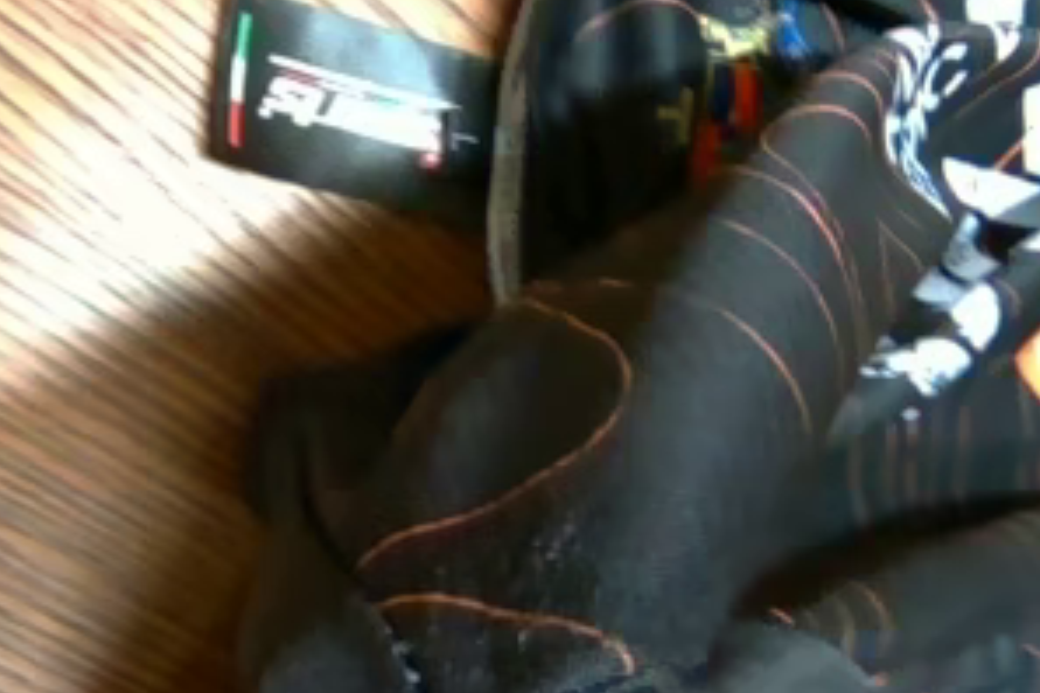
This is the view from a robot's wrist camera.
**Order the small black label and the fabric by distance to the camera: which is closest? Use a full sentence.**
Between the small black label and the fabric, the lens is nearest to the small black label.

**What's your best estimate of how long the small black label is? Use a full sentence.**
Measured along its longest side, the small black label is about 5.0 cm.

**More than 1 cm wide: is that true of the small black label? Yes or no?**
yes

